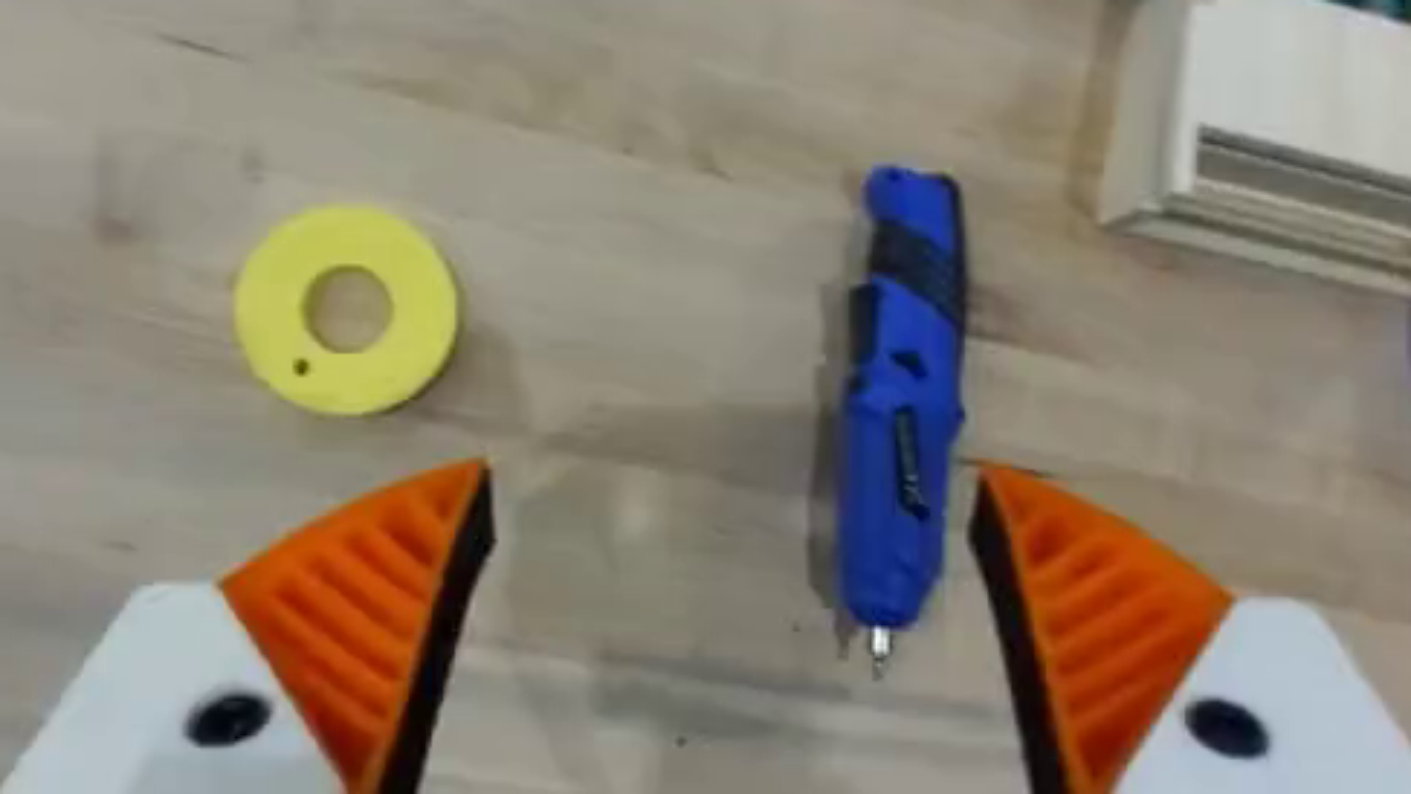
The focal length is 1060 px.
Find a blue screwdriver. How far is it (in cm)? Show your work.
Location: (902, 410)
Edges: (889, 662), (917, 171)
Size in the image = sqrt((917 - 889)**2 + (662 - 171)**2) = 492 px
Physical size ~ 22.4 cm
Depth = focal length * physical size / size in the image = 1060 * 22.4 / 492 = 48.3 cm
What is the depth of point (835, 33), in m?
0.506
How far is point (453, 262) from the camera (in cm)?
47.0
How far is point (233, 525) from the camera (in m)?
0.450
